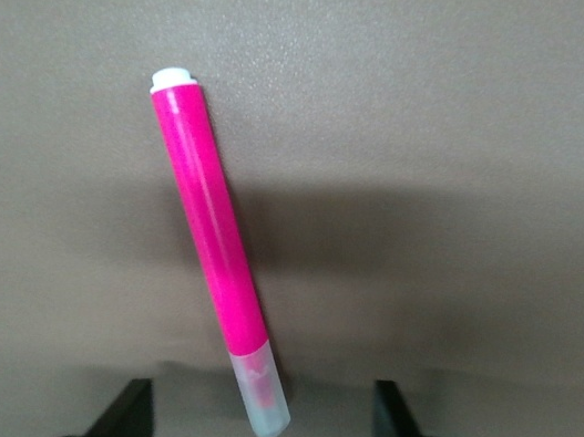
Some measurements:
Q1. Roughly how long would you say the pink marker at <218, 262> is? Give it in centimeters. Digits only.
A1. 13.6

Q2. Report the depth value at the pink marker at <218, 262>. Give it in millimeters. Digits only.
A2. 144

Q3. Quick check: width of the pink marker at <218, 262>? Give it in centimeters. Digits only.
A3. 1.5

